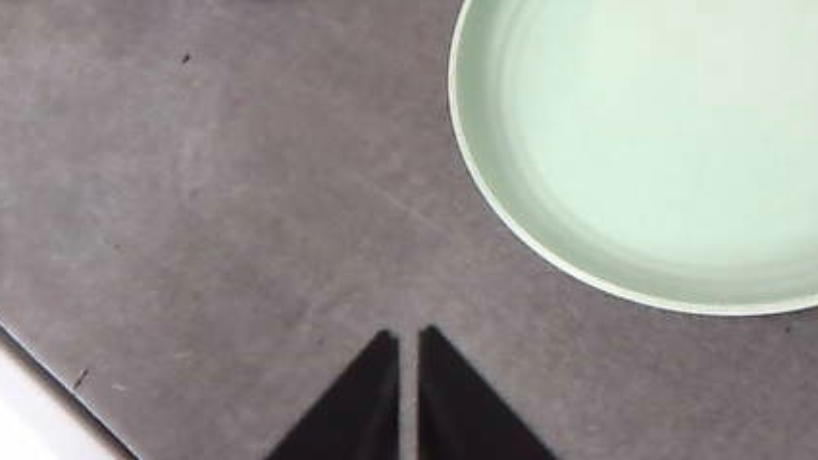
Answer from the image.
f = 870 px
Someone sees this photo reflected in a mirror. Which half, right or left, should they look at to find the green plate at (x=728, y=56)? Left
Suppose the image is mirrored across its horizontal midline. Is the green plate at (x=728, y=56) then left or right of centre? Right
